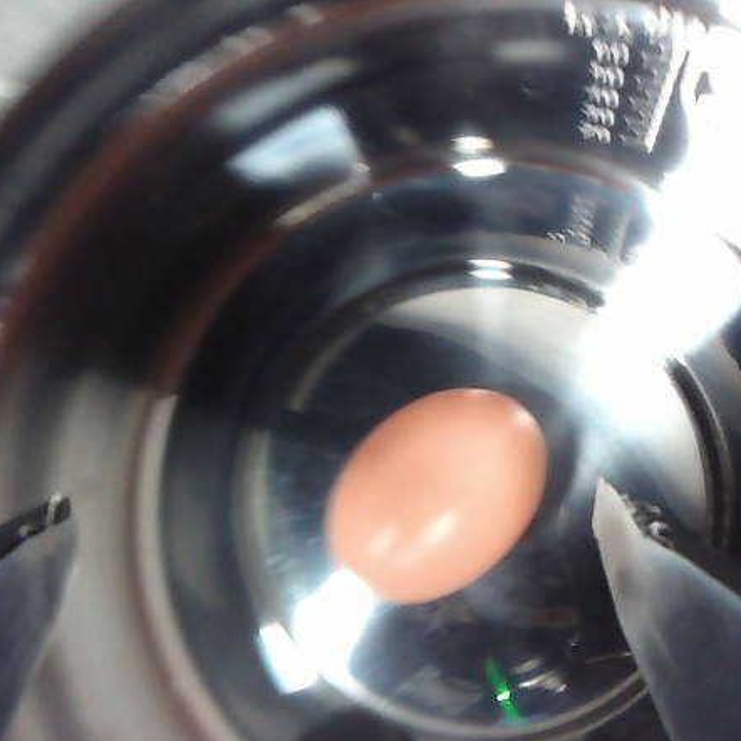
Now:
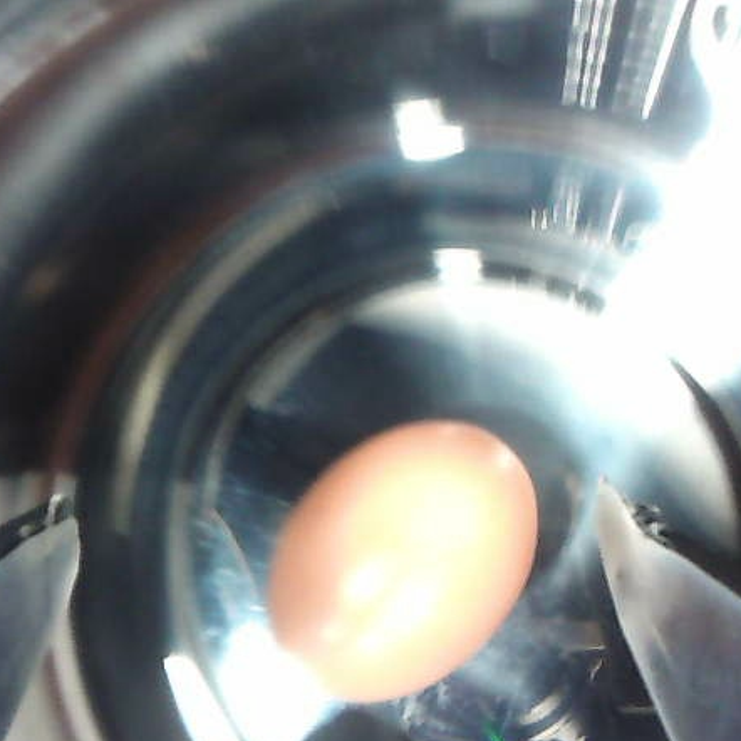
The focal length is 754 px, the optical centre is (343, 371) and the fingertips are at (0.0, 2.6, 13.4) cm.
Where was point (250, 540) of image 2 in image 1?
[308, 483]
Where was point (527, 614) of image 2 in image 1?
[528, 546]
